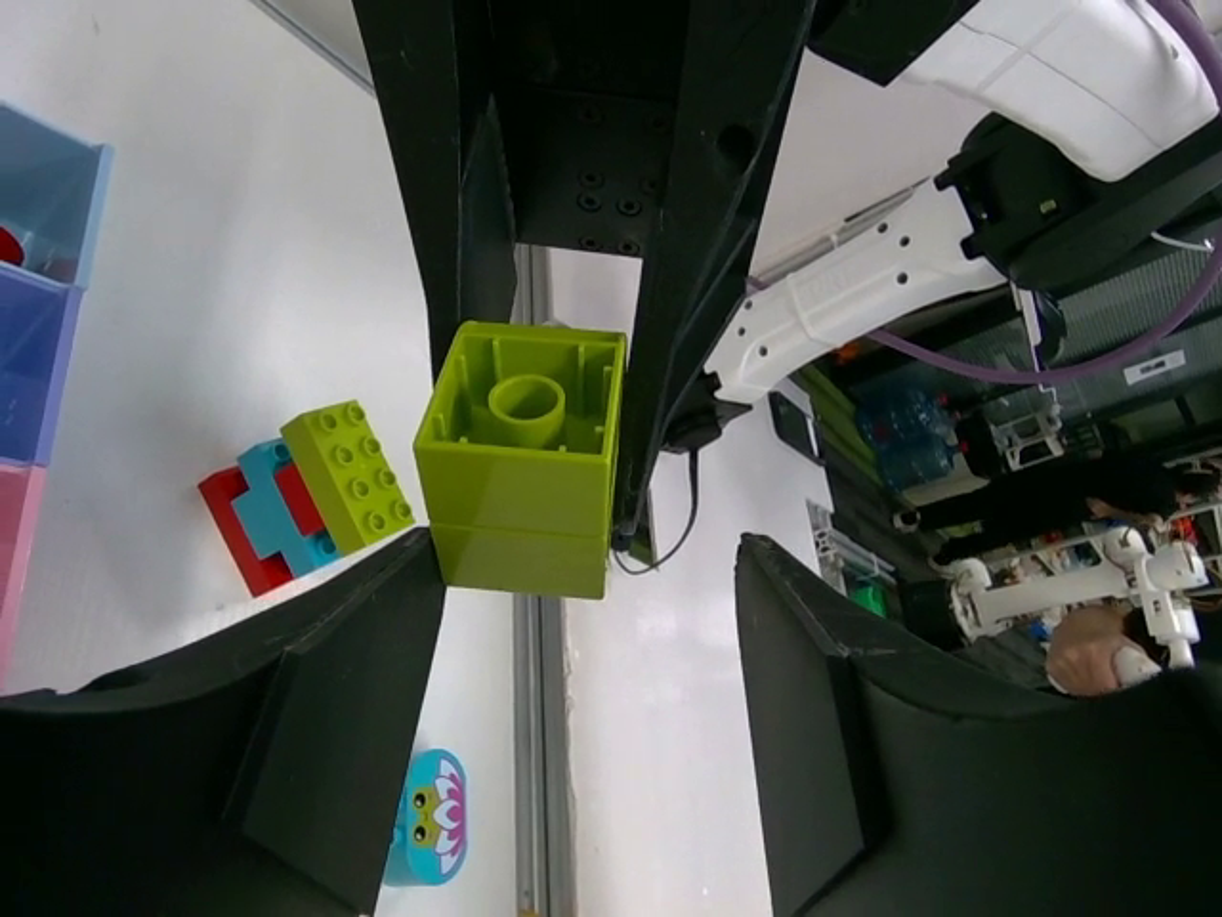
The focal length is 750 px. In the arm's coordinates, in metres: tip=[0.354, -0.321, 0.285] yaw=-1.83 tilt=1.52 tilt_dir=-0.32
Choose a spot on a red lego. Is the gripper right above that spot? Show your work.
Red lego: pixel (298, 501)
Where the gripper would land: (87, 760)
Offset right in the picture ≈ 0.025 m
Offset up in the picture ≈ 0.107 m
Picture right, in the arm's axes = (cos(yaw), sin(yaw)) = (cos(-1.83), sin(-1.83)) = (-0.256, -0.967)
Picture up, in the arm's axes = (-sin(yaw), cos(yaw)) = (0.967, -0.256)
Move = offset right · picture right + offset up · picture up = 0.025 · (-0.256, -0.967) + 0.107 · (0.967, -0.256) = (0.097, -0.052) m
New position = tip + move = (0.354, -0.321) + (0.097, -0.052) = (0.451, -0.373) m
Length of the move = √(0.097² + (-0.052)²) = 0.110 m
Lined up (within 0.02 m)? 0.110 ≥ 0.02, so no
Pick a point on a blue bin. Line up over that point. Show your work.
Blue bin: pixel (52, 176)
Where the gripper would land: (87, 760)
Offset right in the picture ≈ -0.112 m
Offset up in the picture ≈ 0.206 m
Picture right, in the arm's axes = (cos(yaw), sin(yaw)) = (cos(-1.83), sin(-1.83)) = (-0.256, -0.967)
Picture up, in the arm's axes = (-sin(yaw), cos(yaw)) = (0.967, -0.256)
Move = offset right · picture right + offset up · picture up = -0.112 · (-0.256, -0.967) + 0.206 · (0.967, -0.256) = (0.228, 0.056) m
New position = tip + move = (0.354, -0.321) + (0.228, 0.056) = (0.582, -0.265) m
Length of the move = √(0.228² + 0.056²) = 0.235 m
Lined up before the move (within 0.02 m)? 0.235 ≥ 0.02, so no
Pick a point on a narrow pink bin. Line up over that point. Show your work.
Narrow pink bin: pixel (20, 482)
Where the gripper would land: (87, 760)
Offset right in the picture ≈ -0.071 m
Offset up in the picture ≈ 0.065 m
Picture right, in the arm's axes = (cos(yaw), sin(yaw)) = (cos(-1.83), sin(-1.83)) = (-0.256, -0.967)
Picture up, in the arm's axes = (-sin(yaw), cos(yaw)) = (0.967, -0.256)
Move = offset right · picture right + offset up · picture up = -0.071 · (-0.256, -0.967) + 0.065 · (0.967, -0.256) = (0.081, 0.052) m
New position = tip + move = (0.354, -0.321) + (0.081, 0.052) = (0.435, -0.269) m
Length of the move = √(0.081² + 0.052²) = 0.096 m
Lined up before the move (within 0.02 m)? 0.096 ≥ 0.02, so no
